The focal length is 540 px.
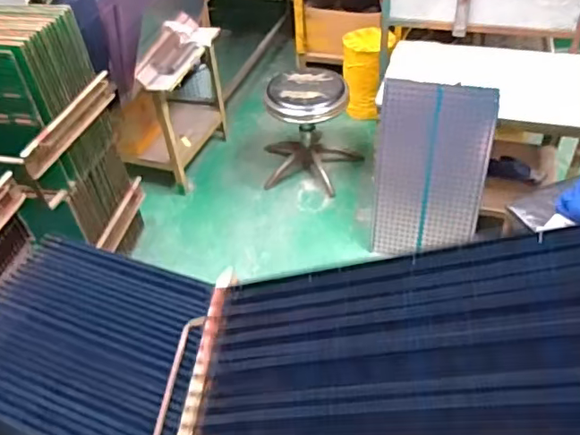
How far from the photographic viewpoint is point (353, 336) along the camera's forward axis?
0.411 metres

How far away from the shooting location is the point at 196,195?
6.609ft

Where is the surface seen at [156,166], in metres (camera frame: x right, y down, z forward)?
(-0.489, -0.188, 1.970)

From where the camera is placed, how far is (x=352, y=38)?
2.242m

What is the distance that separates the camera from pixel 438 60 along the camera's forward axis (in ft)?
5.814

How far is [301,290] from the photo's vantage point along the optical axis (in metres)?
0.461

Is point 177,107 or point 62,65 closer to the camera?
point 62,65

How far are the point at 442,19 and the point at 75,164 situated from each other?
123.5 centimetres

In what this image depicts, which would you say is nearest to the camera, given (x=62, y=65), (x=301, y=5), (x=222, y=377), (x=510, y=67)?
(x=222, y=377)

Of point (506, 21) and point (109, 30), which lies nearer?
point (109, 30)

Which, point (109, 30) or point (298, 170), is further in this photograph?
point (298, 170)

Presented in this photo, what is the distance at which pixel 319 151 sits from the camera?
2134 millimetres

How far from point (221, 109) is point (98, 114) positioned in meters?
0.689

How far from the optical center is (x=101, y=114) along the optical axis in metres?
1.549

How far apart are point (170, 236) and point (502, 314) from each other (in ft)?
5.295

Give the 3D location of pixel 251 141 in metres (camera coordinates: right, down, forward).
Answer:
(-0.161, -0.312, 2.228)

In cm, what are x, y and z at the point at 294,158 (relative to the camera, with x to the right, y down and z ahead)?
(1.6, -22.9, 210.6)

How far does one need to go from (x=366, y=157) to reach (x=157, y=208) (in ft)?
2.727

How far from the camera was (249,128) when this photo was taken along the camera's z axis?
7.497 ft

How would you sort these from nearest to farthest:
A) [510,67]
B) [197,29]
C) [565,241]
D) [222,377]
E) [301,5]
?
[565,241], [222,377], [510,67], [197,29], [301,5]

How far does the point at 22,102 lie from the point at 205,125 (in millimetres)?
902

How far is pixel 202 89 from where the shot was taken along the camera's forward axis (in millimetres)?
2295

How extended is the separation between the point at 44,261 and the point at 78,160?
551 millimetres
